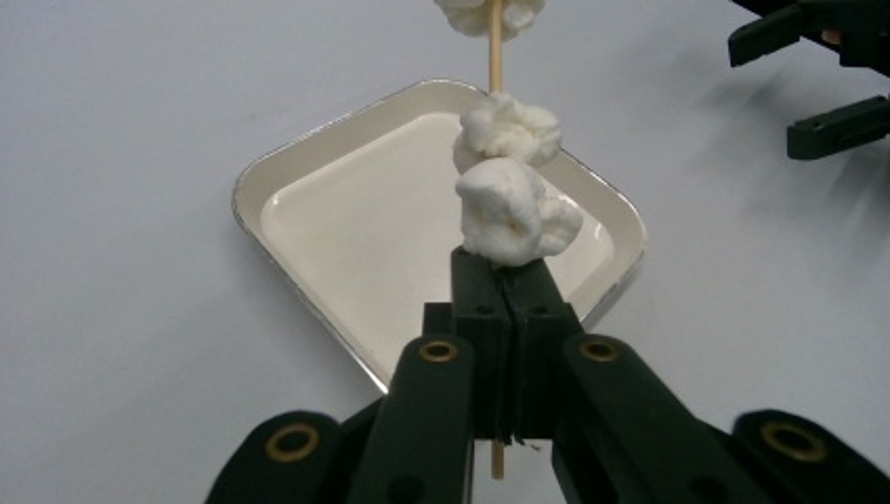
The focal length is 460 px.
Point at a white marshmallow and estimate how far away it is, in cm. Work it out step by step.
Pixel: (511, 131)
Endpoints: (463, 133), (559, 127)
Size in the image = √((559 - 463)² + (133 - 127)²) = 96 px
Real size ≈ 2.3 cm
Distance from the camera = focal length × real size / size in the image = 460 × 2.3 / 96 = 11.0 cm
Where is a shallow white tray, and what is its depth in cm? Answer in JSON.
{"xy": [347, 202], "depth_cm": 22.2}
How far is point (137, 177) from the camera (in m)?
0.215
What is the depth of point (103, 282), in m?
0.184
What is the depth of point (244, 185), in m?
0.200
